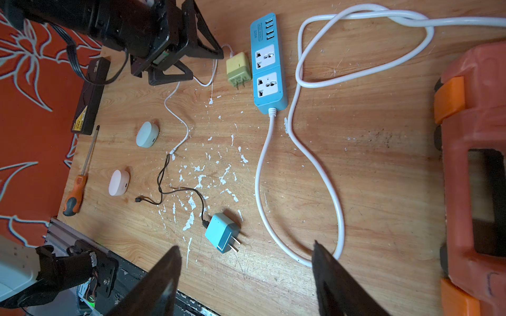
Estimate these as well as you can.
Give the sideways, vertical and forward/back distances from the fingertips to the blue power strip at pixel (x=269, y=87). 3.3 cm to the right, 5.1 cm up, 23.6 cm forward.
